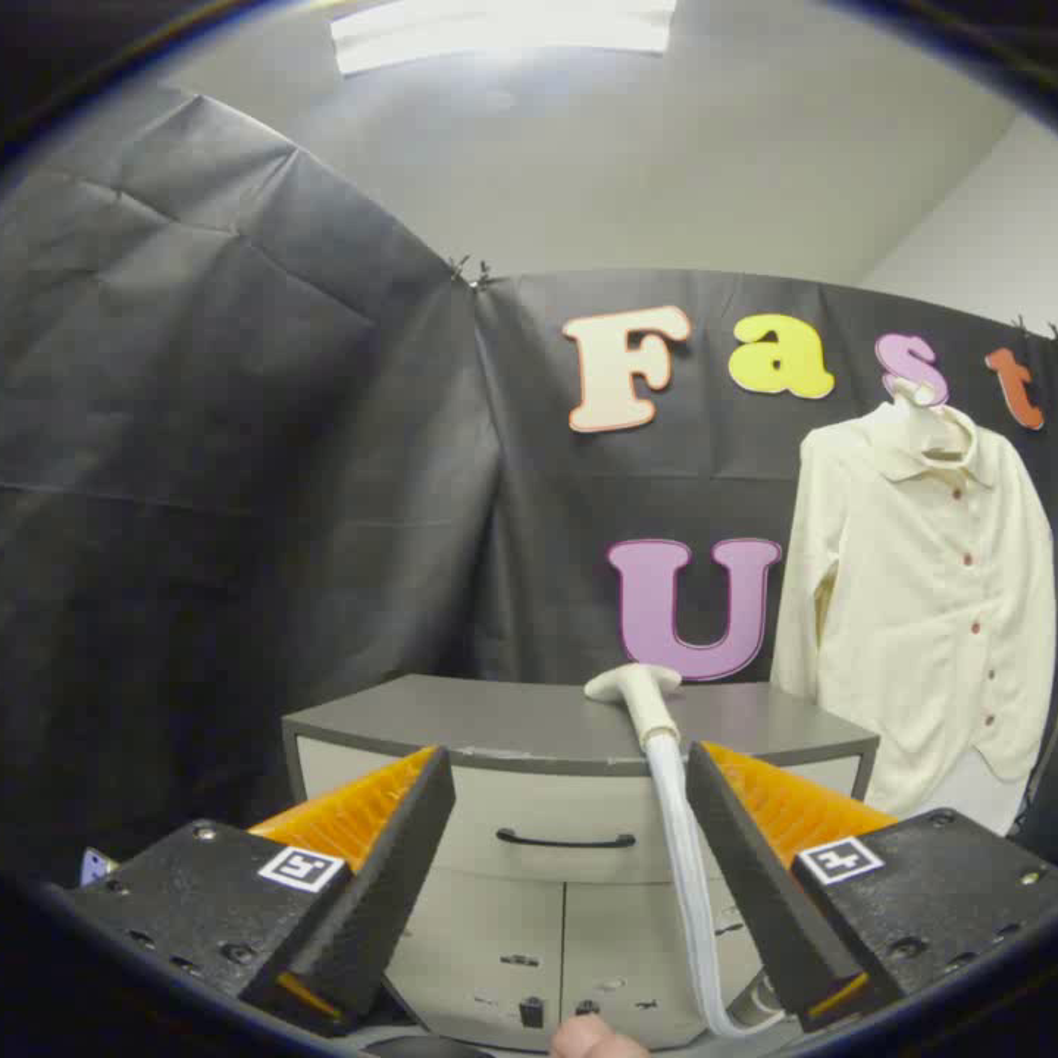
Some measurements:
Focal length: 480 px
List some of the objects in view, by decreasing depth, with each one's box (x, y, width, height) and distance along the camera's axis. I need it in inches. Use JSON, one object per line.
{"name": "yellow letter a", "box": [729, 314, 106, 86], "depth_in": 35.9}
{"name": "purple letter u", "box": [608, 539, 174, 143], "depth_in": 34.8}
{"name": "purple letter s", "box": [876, 334, 73, 72], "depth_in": 34.7}
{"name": "white clothes hanger", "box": [885, 375, 83, 81], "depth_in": 21.0}
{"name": "cream button-up shirt", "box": [771, 401, 286, 416], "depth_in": 18.4}
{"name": "white garment steamer", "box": [583, 663, 202, 376], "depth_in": 16.3}

